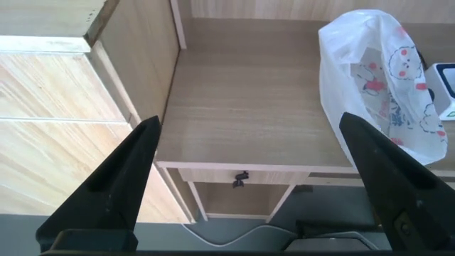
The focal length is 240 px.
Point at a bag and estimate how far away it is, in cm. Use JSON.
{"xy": [384, 78], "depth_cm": 52.1}
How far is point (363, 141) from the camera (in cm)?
10.7
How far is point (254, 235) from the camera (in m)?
1.004
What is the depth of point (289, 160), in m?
0.427
